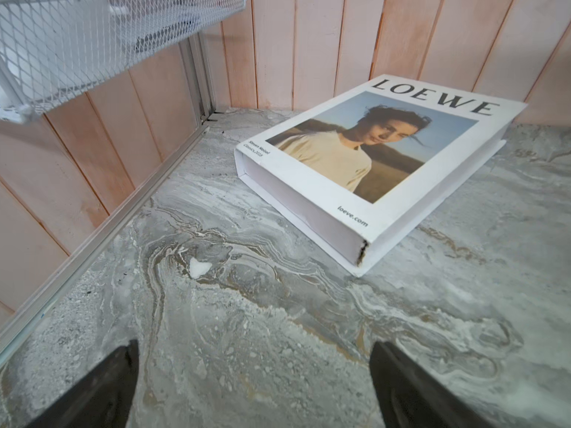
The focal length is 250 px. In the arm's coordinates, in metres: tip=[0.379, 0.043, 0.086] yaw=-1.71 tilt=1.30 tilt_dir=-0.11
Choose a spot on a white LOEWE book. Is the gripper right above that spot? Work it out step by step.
White LOEWE book: at (366, 164)
Spot straight below the gripper: (265, 403)
Offset right in the image ≈ 0.098 m
Offset up in the image ≈ 0.155 m
Image right, in the arm's axes = (cos(yaw), sin(yaw)) = (cos(-1.71), sin(-1.71)) = (-0.139, -0.990)
Image up, in the arm's axes = (-sin(yaw), cos(yaw)) = (0.990, -0.139)
Move = offset right × image right + offset up × image up = 0.098 × (-0.139, -0.990) + 0.155 × (0.990, -0.139) = (0.140, -0.119) m
Goal = tip + move = (0.379, 0.043) + (0.140, -0.119) = (0.519, -0.076) m
Distance to move = √(0.140² + (-0.119)²) = 0.184 m
Lined up (within 0.02 m)? 0.184 ≥ 0.02, so no
